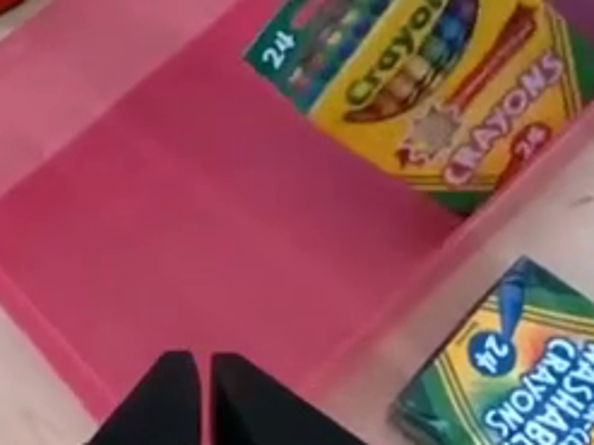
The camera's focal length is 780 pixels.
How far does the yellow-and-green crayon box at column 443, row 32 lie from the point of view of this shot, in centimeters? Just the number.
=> 27.7
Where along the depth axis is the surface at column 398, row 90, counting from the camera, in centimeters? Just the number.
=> 28.0
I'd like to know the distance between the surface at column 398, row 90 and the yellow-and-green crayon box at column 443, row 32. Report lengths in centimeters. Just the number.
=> 2.3
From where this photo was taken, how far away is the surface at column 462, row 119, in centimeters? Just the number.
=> 29.4
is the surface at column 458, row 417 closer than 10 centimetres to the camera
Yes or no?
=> No
